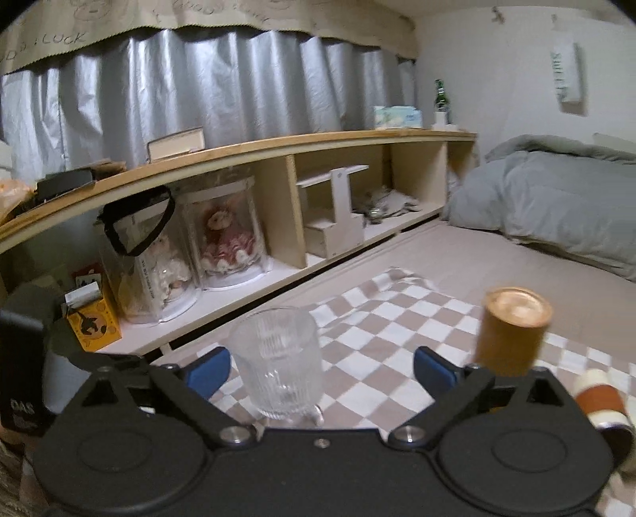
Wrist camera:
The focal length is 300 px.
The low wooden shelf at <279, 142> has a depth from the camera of 512 millimetres.
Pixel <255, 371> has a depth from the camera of 209 millimetres.
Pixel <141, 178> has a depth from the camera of 370 millimetres.
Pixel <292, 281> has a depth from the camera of 639 millimetres.
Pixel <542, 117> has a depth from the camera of 834 millimetres.
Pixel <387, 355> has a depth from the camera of 354 millimetres.
